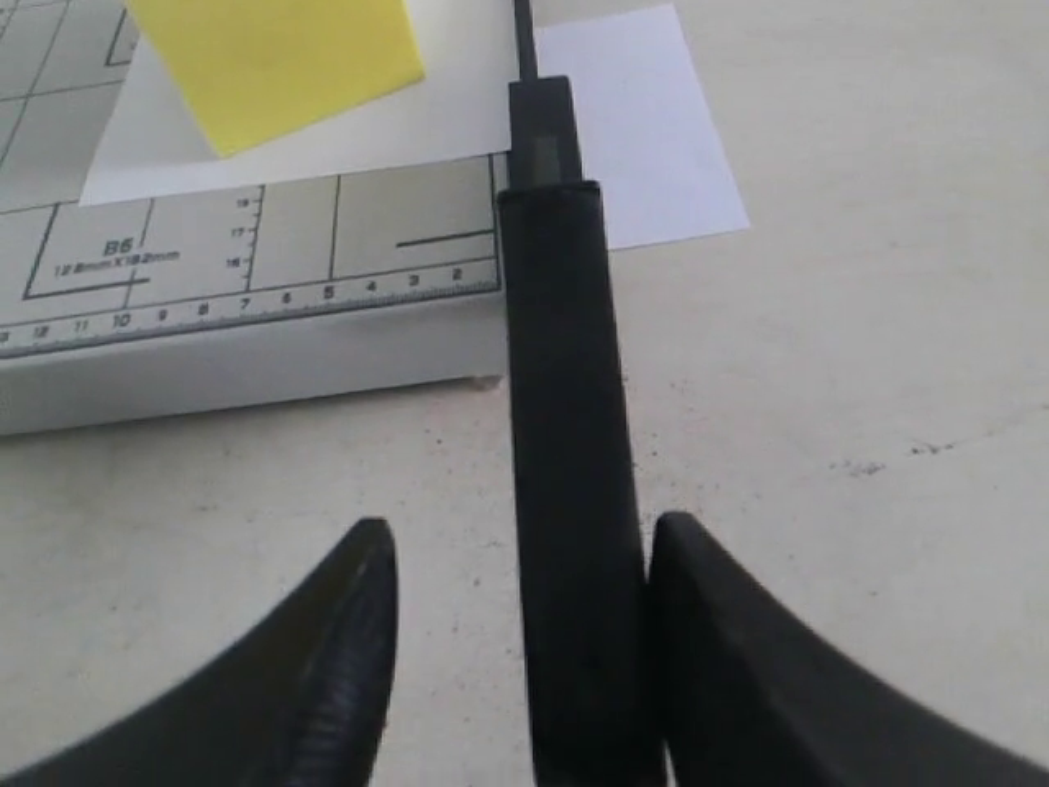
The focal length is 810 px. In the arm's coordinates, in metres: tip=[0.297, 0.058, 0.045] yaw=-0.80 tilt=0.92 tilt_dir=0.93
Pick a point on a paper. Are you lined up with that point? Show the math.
Paper: pixel (264, 69)
Spot straight below the gripper: (518, 575)
Offset right in the picture ≈ -0.066 m
Offset up in the picture ≈ 0.129 m
Picture right, in the arm's axes = (cos(yaw), sin(yaw)) = (cos(-0.80), sin(-0.80)) = (0.697, -0.717)
Picture up, in the arm's axes = (-sin(yaw), cos(yaw)) = (0.717, 0.697)
Move = offset right × picture right + offset up × picture up = -0.066 × (0.697, -0.717) + 0.129 × (0.717, 0.697) = (0.046, 0.137) m
Target = tip + move = (0.297, 0.058) + (0.046, 0.137) = (0.343, 0.195) m
Distance to move = √(0.046² + 0.137²) = 0.145 m
Lined up (within 0.02 m)? 0.145 ≥ 0.02, so no
